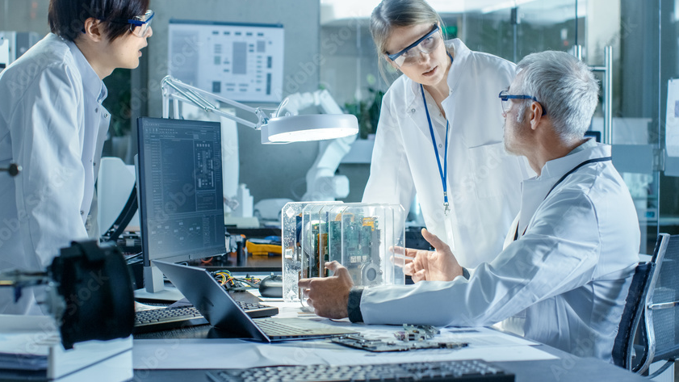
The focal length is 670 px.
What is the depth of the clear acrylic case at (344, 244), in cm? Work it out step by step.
Opposite edges: (283, 245), (404, 245)
Physical span ≈ 30.6 cm
Apparent span = 404 − 283 = 121 px
Distance from the camera = focal length × physical span / apparent span = 670 × 30.6 / 121 = 169.4 cm
